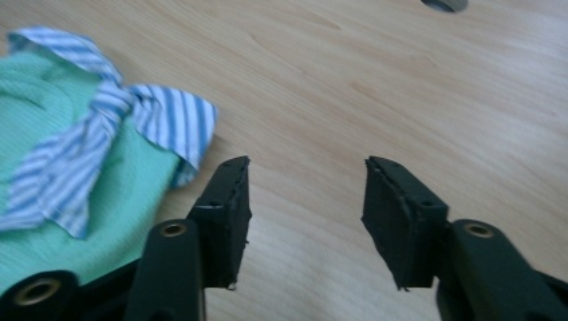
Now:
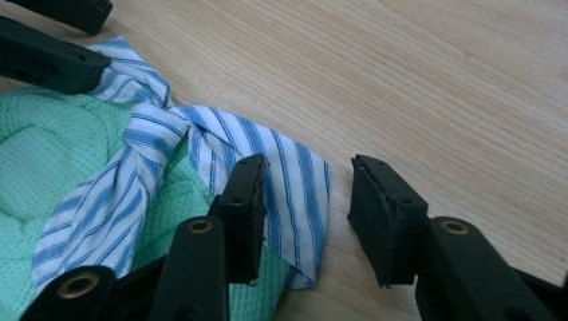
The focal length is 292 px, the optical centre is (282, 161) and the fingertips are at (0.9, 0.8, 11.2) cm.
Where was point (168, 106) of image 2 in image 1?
[123, 87]
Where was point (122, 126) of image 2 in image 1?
[86, 97]
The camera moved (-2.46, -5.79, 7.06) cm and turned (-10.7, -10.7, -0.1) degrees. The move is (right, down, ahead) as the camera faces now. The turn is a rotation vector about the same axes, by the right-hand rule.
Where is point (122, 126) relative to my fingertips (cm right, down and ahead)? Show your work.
Same point in image 1: (86, 97)
Lens distortion: small
Without the rotation = (86, 97) rotated by (10.7, 10.7, 0.1) degrees = (149, 46)
Disparity in y = 46 − 126 = -80 px
Pixels from centre = 46 − 161 = -115 px
Depth = (focal length × move down − pixels from centre × move ahead) / disparity = (292 × (-5.79) − (-115) × 7.06) / (-80) = (-1690.68 − (-811.9)) / (-80) = -878.78 / (-80) = 11.0 cm
Right of the camera = (x − centre x) × depth / focal length = (122 − 282) × 11.0 / 292 = -6.0 cm
Down from the camera = (y − centre y) × depth / focal length = (126 − 161) × 11.0 / 292 = -1.3 cm
Offset = (right, down, depth) − fingertips = (-6.0, -1.3, 11.0) − (0.9, 0.8, 11.2) = (-6.9, -2.1, -0.2) cm
If I closed now, would that point be between the fingertips? no
